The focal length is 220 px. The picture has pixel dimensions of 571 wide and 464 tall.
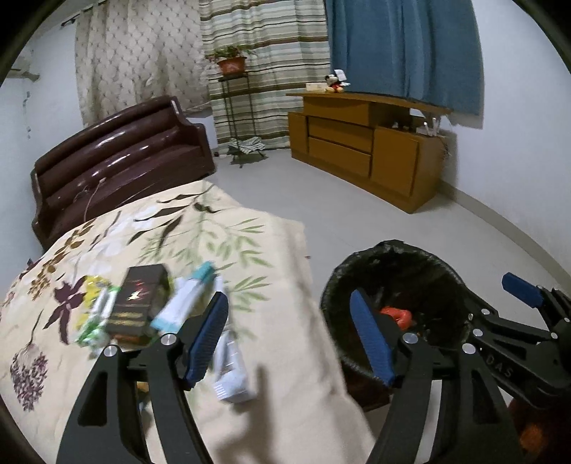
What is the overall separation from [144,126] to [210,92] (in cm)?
84.9

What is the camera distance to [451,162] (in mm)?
1235

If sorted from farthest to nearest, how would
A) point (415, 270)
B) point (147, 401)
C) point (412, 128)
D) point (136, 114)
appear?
point (136, 114) → point (412, 128) → point (415, 270) → point (147, 401)

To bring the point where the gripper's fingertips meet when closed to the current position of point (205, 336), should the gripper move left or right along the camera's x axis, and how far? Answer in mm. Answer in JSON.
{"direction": "left", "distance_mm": 35}

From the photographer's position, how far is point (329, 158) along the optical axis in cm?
165.5

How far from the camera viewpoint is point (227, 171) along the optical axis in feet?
6.728

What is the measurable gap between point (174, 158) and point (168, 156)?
0.113m

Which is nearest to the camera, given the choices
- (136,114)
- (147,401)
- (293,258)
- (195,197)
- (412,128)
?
(147,401)

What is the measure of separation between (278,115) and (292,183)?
1020 mm

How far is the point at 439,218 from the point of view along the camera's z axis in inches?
46.88

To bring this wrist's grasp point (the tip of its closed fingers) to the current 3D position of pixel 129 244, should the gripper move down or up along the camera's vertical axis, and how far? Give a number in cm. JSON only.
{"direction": "up", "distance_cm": 2.8}

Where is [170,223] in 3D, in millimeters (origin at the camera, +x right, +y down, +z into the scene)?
(-191, -27, 316)

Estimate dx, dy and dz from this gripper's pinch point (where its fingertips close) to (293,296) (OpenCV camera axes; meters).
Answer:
(0.005, 0.016, 0.062)

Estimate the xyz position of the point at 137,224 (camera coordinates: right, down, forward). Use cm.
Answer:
(-28.6, -2.9, 34.2)

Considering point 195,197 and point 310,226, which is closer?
point 195,197

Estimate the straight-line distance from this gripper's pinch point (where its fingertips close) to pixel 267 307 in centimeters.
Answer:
5.8

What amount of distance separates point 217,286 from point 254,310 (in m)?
0.039

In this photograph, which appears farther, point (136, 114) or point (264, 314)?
point (136, 114)

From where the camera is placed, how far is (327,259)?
1.036m

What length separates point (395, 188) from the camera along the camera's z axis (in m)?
1.252

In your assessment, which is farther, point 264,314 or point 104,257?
point 104,257

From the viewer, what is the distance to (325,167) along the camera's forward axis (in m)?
1.756

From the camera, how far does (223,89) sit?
184.8 centimetres

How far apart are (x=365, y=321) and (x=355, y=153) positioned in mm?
1514

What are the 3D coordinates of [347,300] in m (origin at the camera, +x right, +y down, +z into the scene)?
(0.099, 0.103, 0.354)

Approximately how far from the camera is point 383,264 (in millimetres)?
369

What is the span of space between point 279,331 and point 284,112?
7.938 ft
